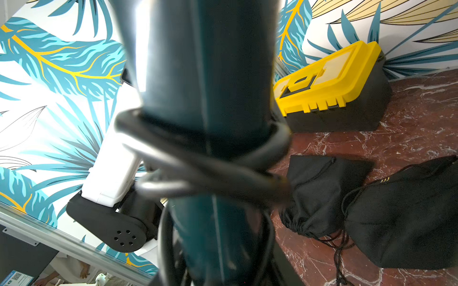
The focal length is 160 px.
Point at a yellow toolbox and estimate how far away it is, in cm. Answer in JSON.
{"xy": [334, 95], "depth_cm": 40.0}
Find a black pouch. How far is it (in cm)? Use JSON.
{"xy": [401, 211], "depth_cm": 24.9}
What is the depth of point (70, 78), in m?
0.52
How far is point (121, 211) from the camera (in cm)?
25.4
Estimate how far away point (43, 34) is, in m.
0.48
